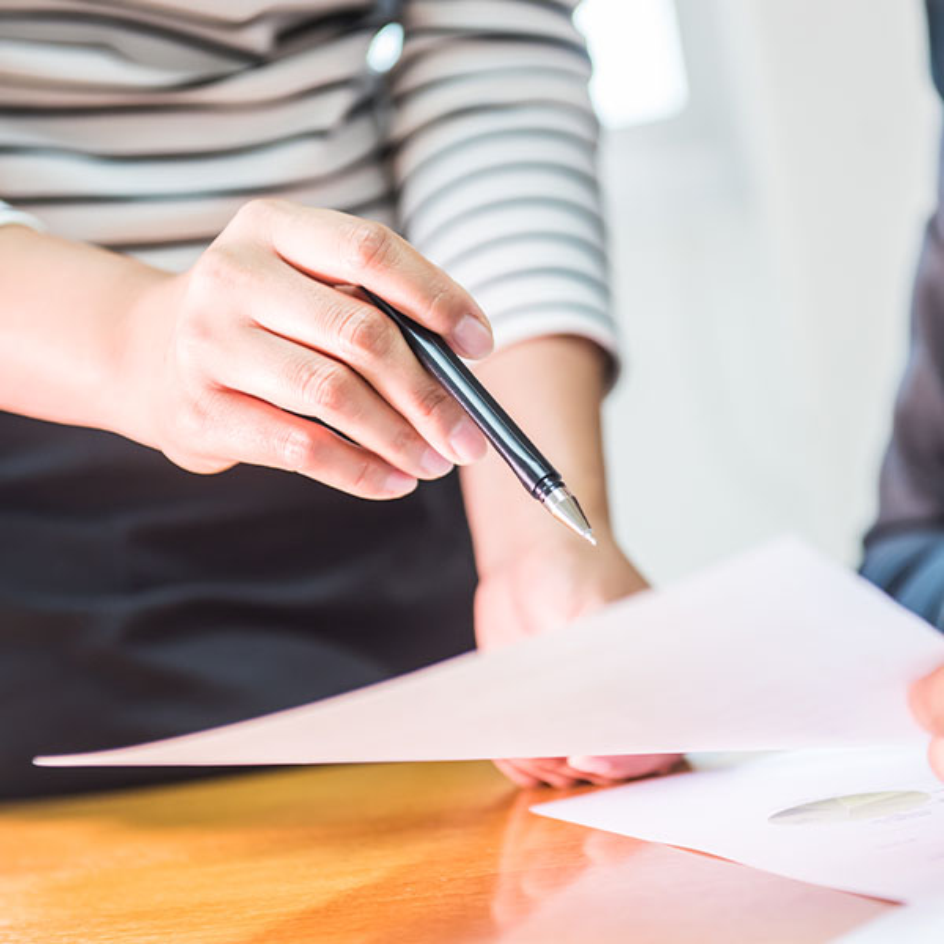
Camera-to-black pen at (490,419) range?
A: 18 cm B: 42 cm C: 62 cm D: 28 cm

C

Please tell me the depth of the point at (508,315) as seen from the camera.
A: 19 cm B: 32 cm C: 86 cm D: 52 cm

C

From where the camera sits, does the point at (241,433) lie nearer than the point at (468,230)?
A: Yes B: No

A

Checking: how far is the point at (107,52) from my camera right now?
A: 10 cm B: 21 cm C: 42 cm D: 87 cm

D

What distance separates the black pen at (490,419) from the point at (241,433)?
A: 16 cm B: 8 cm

B

